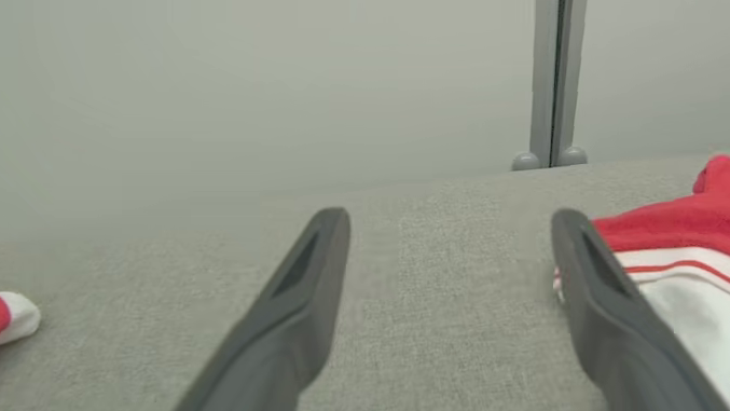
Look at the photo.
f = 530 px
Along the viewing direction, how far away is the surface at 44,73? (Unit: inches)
26.6 in
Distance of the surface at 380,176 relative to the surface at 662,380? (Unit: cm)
67.5 cm
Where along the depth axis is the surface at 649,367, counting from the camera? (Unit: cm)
6.4 cm
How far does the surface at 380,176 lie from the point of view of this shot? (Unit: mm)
734 mm
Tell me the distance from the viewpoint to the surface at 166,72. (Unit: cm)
67.1 cm
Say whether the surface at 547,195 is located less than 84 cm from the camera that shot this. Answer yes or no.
Yes
